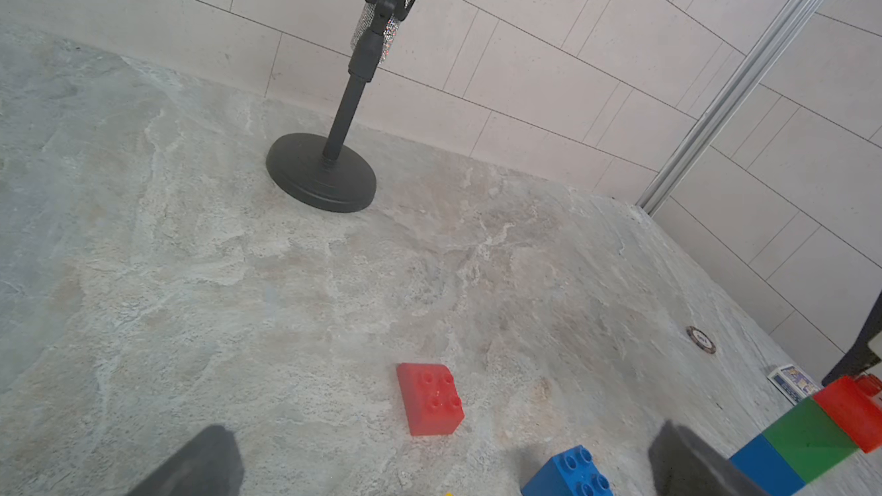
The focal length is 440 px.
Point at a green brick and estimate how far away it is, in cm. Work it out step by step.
Location: (813, 444)
Endpoints: (787, 461), (832, 420)
Span in pixels = √((832 - 787)² + (461 - 420)²) = 61 px
True span ≈ 4.1 cm
Distance = focal length · true span / span in pixels = 440 · 4.1 / 61 = 29.6 cm
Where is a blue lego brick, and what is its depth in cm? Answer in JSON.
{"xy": [566, 491], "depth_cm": 25.5}
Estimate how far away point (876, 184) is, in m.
0.652
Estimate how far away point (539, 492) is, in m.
0.269
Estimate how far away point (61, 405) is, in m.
0.204
